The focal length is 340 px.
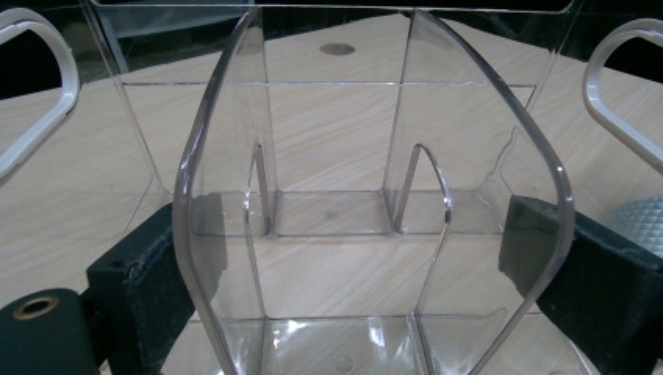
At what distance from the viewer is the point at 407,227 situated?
0.739ft

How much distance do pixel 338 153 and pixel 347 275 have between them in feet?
0.39

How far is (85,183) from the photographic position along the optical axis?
25.3 centimetres

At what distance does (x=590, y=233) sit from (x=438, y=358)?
0.12m

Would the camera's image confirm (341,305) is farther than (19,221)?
No

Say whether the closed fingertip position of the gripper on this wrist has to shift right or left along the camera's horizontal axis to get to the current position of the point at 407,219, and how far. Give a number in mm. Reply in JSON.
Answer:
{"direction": "right", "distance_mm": 42}

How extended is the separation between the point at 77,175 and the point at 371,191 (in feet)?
0.74

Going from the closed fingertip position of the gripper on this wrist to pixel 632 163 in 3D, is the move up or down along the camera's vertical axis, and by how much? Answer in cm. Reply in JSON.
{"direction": "up", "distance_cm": 2.8}

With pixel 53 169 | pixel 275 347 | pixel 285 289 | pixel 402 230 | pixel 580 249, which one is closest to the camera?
pixel 580 249

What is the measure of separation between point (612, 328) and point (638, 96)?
1.455 feet

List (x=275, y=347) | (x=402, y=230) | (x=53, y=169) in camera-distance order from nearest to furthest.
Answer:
(x=275, y=347) → (x=402, y=230) → (x=53, y=169)

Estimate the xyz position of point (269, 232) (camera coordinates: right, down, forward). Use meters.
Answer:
(-0.040, 0.029, 0.221)

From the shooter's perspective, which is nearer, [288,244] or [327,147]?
[288,244]

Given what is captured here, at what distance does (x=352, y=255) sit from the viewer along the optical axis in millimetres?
209

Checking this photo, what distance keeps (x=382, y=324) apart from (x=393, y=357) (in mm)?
17

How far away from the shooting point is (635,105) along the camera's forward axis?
35.7 cm

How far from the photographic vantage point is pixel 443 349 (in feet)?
0.50

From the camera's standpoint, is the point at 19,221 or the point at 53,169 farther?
the point at 53,169

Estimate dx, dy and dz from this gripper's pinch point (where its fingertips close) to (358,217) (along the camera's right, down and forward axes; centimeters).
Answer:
(0.9, 1.3, 11.8)

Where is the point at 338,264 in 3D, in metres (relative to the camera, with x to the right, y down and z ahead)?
(0.004, 0.046, 0.204)

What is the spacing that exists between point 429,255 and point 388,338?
61 millimetres

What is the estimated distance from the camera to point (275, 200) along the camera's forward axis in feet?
0.79

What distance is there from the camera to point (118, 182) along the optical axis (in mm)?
255

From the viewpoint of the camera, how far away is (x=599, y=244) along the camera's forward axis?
0.209 feet

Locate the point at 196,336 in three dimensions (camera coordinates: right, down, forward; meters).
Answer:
(-0.068, 0.075, 0.169)

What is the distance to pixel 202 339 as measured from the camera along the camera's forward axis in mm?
169

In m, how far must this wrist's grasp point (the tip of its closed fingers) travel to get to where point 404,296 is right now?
0.10
